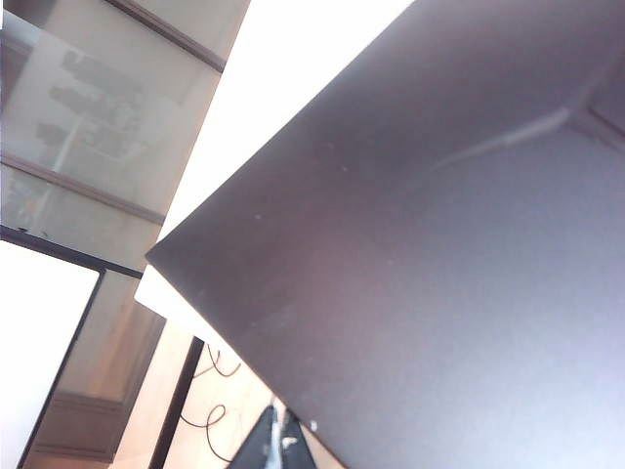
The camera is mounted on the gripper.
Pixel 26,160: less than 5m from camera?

yes

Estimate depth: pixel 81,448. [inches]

93.4

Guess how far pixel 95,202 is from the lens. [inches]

89.9

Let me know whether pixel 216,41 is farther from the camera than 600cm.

no

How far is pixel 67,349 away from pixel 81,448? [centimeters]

157.0

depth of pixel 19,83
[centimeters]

201.8

